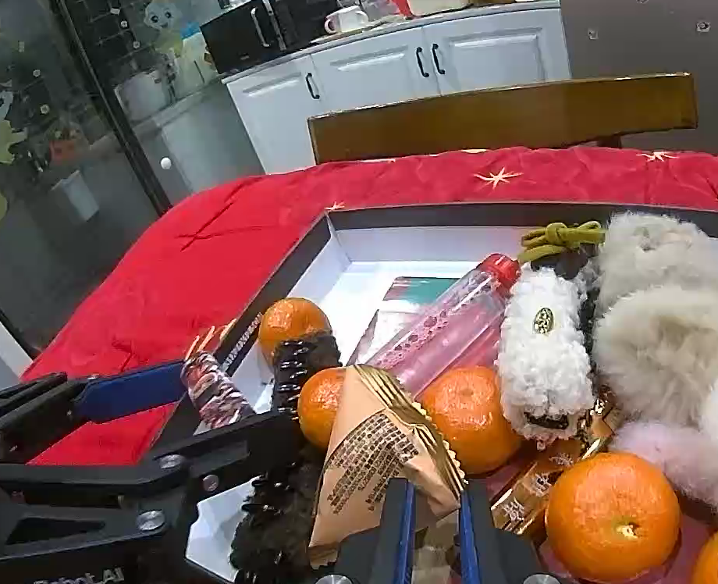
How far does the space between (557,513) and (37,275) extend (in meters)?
1.69

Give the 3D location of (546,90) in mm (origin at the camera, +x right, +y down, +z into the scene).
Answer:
(219, -258, 528)

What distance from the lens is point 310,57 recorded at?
161.8 centimetres

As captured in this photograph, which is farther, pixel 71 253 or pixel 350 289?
pixel 71 253

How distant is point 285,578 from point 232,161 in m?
2.19

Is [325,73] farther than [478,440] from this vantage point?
Yes

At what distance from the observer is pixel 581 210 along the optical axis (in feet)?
0.72

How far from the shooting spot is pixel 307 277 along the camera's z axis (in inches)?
11.14

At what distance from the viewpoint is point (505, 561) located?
7.6 centimetres

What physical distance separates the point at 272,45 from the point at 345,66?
306 mm

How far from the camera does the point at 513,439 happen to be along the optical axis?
14.7 cm

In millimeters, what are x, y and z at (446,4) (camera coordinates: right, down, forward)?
(241, -958, 1363)

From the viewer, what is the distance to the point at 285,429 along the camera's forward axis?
5.93 inches

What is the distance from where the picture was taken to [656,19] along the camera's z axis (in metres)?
0.74

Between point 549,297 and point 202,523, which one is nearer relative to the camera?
point 549,297

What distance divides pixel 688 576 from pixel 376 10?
5.979 feet

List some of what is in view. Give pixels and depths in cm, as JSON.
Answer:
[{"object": "paper snack packet", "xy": [385, 458], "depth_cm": 12.0}]

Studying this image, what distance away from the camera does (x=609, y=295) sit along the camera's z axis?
0.14 meters
